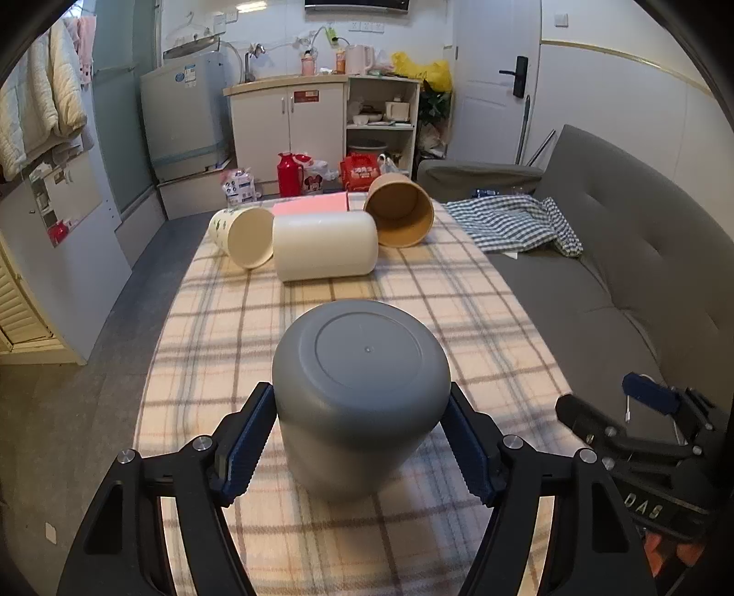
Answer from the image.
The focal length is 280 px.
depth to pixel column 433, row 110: 151.6 cm
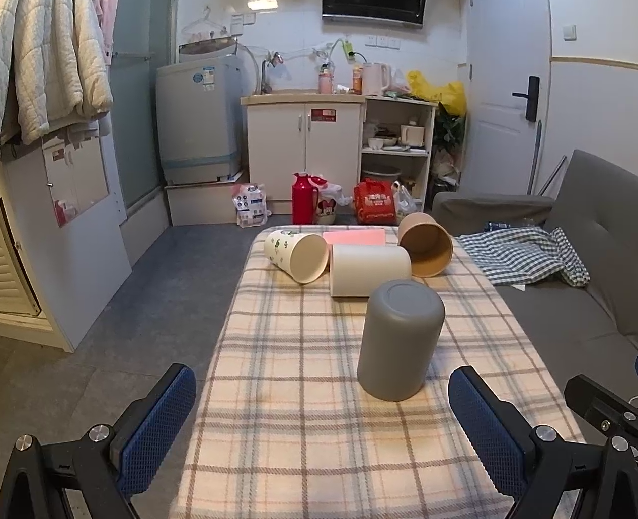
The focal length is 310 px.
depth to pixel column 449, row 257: 45.0 cm
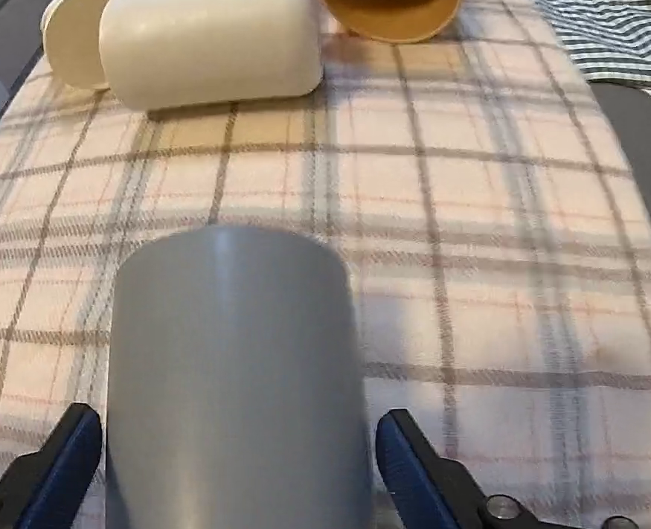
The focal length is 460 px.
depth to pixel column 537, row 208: 18.9 cm
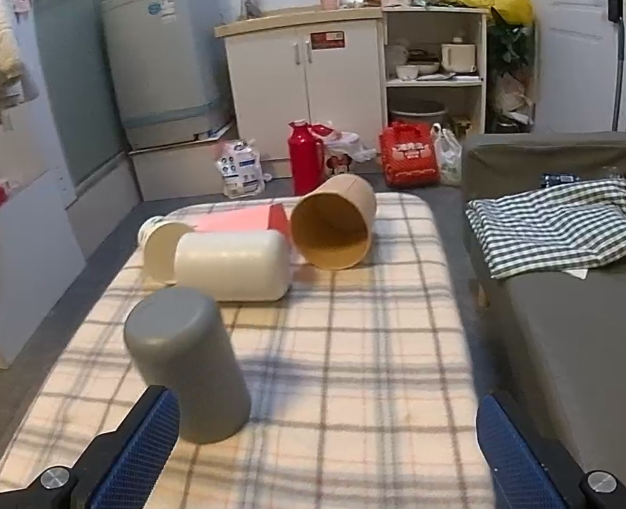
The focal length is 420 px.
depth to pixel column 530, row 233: 80.5 cm
